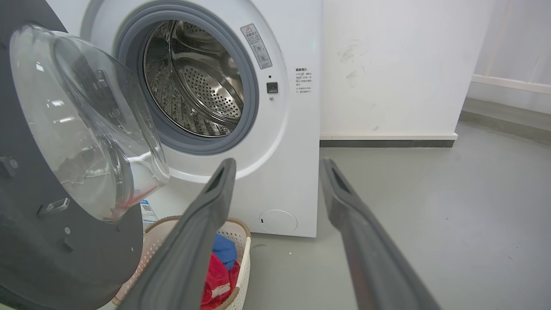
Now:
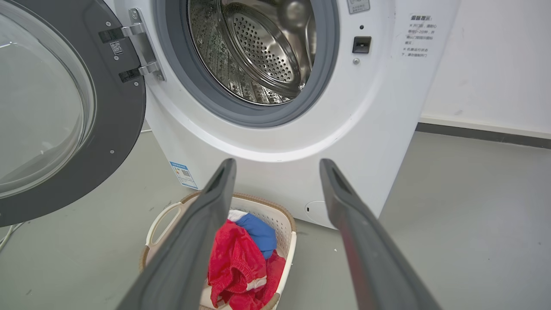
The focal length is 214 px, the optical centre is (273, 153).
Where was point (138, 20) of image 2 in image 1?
[101, 77]
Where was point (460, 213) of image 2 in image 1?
[387, 206]
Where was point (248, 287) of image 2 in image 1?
[213, 294]
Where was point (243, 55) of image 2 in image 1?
[195, 98]
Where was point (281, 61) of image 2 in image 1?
[228, 101]
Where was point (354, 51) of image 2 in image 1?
[268, 92]
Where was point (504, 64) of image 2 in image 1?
[399, 89]
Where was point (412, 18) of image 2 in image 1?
[296, 70]
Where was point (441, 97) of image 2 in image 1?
[361, 118]
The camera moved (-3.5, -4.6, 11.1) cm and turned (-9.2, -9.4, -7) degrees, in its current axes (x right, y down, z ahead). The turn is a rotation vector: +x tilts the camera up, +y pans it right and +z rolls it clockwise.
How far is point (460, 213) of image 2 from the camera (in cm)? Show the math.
In image 1: (387, 206)
Lens distortion: too large to triangulate
Depth by eye ≈ 60.5 cm
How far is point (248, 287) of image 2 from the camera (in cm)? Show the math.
In image 1: (213, 294)
Lens distortion: small
With the camera's turn undone = (213, 294) rotated by (9.2, 9.4, 7) degrees = (240, 240)
Shift in y = 240 − 287 = -47 px
Pixels from centre = 240 − 153 = 87 px
Depth = (focal length × move down − pixels from centre × move ahead) ÷ shift = (214 × (-4.6) − 87 × 11.1) ÷ (-47) = (-984.4 − 965.7) ÷ (-47) = -1950.1 ÷ (-47) = 41.5 cm
